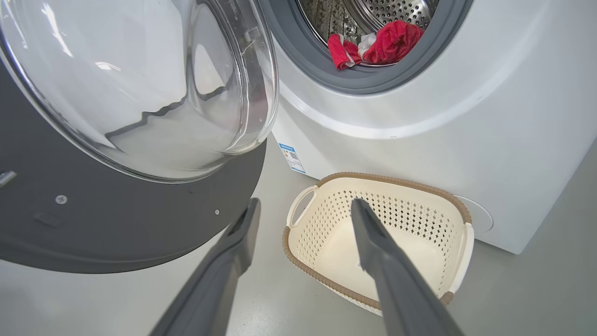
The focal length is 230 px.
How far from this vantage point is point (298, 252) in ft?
1.540

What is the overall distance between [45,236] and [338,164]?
49.7 cm

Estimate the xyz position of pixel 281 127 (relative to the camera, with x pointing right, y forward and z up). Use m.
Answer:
(-0.044, 0.608, 0.161)

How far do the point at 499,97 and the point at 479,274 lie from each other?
0.329m

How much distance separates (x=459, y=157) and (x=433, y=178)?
68 mm

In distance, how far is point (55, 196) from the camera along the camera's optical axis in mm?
160

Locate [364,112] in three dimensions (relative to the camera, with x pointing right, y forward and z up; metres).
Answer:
(0.121, 0.413, 0.137)

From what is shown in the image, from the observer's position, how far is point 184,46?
213mm

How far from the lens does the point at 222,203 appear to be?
12.61 inches

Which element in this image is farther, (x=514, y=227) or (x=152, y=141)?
(x=514, y=227)

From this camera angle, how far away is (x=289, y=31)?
1.372 feet

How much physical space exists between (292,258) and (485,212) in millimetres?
333

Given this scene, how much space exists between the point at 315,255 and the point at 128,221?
1.306 ft

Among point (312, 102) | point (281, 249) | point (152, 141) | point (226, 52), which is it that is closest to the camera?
point (152, 141)

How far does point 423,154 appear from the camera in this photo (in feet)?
1.221

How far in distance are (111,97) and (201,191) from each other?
0.134 meters

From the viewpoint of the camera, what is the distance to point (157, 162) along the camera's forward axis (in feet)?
0.757

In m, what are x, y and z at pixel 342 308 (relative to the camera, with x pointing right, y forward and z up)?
(0.088, 0.458, -0.242)

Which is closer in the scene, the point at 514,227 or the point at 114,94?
the point at 114,94

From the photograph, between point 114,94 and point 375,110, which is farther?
point 375,110

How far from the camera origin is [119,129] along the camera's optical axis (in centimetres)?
19.2

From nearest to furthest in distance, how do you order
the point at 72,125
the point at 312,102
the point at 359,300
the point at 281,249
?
the point at 72,125 → the point at 359,300 → the point at 312,102 → the point at 281,249

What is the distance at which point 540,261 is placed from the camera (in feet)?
1.284
